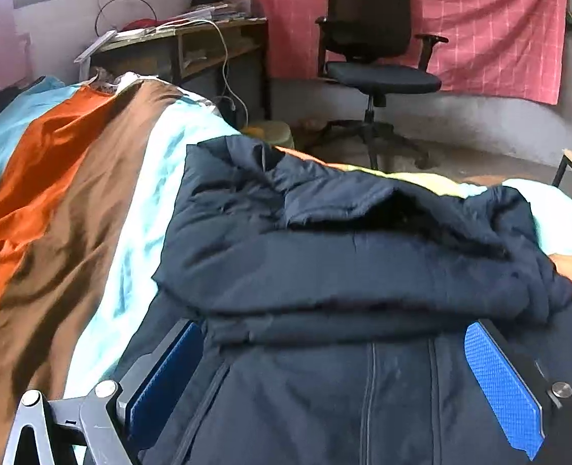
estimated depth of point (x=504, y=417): 0.06 m
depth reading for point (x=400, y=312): 0.22 m
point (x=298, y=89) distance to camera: 1.73 m
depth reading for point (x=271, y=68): 1.59 m
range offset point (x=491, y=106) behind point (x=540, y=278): 1.25 m
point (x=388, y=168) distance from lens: 1.49 m
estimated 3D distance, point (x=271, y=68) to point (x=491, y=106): 1.34 m
